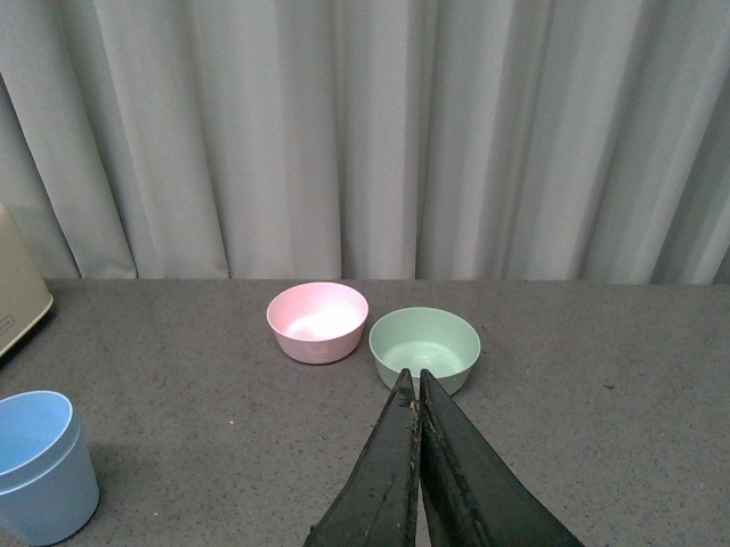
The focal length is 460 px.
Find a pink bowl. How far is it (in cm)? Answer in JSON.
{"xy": [315, 319], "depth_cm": 59.5}
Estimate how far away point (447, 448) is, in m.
0.074
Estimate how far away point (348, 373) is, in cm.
51.4
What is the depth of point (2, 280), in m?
0.521
